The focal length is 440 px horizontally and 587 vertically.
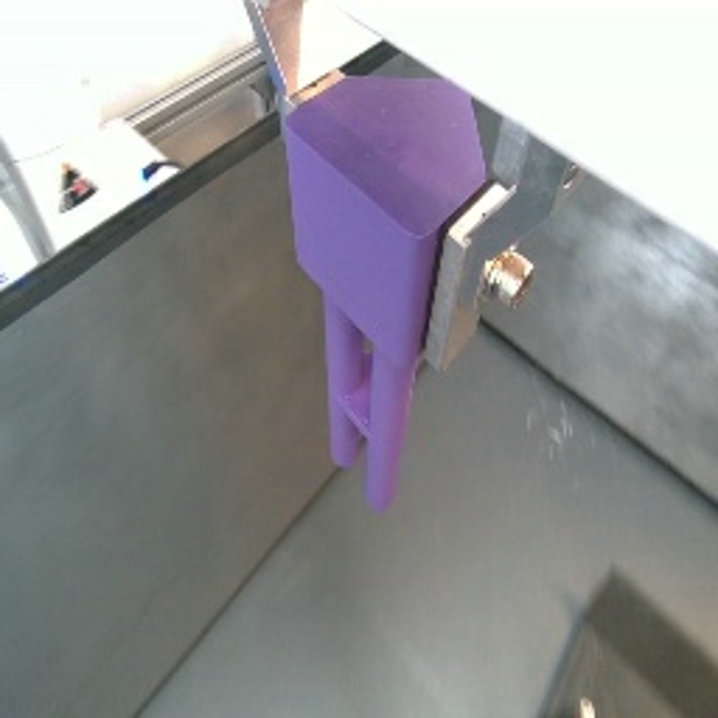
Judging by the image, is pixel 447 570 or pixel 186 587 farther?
pixel 447 570

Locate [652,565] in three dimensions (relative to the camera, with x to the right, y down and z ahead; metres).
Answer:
(0.250, 0.126, 0.360)

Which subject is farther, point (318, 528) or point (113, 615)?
point (318, 528)

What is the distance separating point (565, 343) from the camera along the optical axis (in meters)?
0.434

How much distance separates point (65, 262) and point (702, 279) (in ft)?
1.661

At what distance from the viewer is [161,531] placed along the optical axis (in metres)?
0.311

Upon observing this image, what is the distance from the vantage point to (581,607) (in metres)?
0.344

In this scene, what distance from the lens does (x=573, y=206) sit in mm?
435

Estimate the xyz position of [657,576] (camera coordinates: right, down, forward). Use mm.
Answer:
(251, 131, 355)

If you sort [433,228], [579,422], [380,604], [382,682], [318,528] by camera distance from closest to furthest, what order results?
[433,228] < [382,682] < [380,604] < [318,528] < [579,422]

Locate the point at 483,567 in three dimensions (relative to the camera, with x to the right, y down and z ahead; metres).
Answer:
(0.109, 0.127, 0.359)

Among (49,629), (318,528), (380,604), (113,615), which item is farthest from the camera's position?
(318,528)

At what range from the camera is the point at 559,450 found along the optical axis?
1.346 feet

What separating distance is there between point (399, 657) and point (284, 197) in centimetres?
28.6

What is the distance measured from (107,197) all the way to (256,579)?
0.311 metres

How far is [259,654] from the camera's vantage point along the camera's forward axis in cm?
32.9

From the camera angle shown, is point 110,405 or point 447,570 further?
point 447,570

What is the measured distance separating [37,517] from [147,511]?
2.50 inches

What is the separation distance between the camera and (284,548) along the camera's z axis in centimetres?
36.6

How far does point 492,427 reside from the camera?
42.2cm

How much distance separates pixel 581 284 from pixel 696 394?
119mm

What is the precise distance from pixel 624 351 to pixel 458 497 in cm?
19.0

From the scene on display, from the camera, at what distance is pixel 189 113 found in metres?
0.744
